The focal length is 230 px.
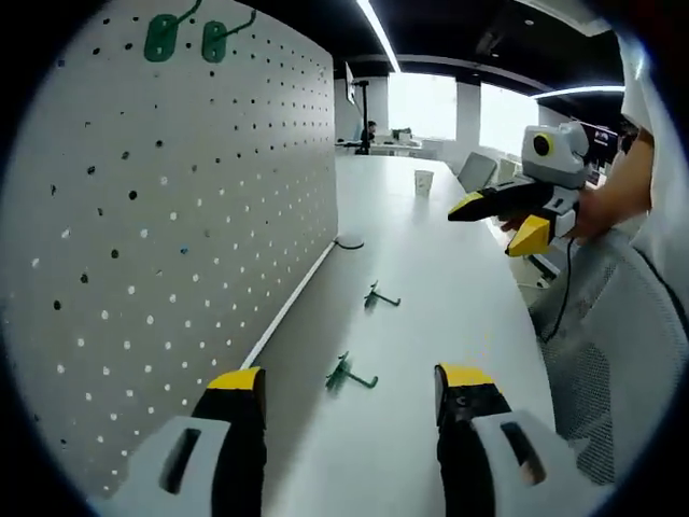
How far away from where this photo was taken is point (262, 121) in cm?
18.1

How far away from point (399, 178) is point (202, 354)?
100.6 cm

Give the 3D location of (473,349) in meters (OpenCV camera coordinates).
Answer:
(0.150, 0.103, 0.229)

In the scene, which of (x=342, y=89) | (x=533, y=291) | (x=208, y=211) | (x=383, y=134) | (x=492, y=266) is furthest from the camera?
(x=342, y=89)

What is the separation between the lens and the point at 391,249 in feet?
1.410

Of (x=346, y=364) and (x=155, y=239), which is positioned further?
(x=346, y=364)

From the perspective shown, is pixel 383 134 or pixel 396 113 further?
pixel 396 113

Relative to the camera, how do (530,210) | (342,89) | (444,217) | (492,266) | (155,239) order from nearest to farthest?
(155,239), (530,210), (492,266), (444,217), (342,89)

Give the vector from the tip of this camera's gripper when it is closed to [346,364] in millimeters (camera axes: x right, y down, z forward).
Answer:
(1, 58, 103)

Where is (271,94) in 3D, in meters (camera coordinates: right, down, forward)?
(-0.079, -0.176, 0.180)

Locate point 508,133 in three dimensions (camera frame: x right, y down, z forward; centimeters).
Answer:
(385.0, -311.2, 376.6)

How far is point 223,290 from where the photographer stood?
179 mm

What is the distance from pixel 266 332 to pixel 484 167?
3.056 ft

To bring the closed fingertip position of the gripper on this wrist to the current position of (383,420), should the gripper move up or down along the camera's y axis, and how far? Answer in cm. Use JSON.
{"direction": "down", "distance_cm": 9.4}

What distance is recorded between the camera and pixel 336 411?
18.1 cm

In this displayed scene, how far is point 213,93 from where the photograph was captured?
11.5 centimetres

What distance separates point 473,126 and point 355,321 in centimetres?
589.7

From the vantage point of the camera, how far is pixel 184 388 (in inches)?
5.15

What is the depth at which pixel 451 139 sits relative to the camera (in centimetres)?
442.0

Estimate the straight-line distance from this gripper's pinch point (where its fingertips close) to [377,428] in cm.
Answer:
11.0

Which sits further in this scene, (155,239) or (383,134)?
(383,134)

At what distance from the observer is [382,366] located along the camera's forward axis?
223 mm

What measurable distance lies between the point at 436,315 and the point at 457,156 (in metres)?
5.632

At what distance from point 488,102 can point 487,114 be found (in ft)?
1.078

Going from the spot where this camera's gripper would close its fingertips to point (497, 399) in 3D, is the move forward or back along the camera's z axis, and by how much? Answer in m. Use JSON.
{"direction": "back", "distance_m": 0.062}

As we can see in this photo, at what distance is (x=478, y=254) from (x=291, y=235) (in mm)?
357

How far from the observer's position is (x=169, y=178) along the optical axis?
0.354 ft
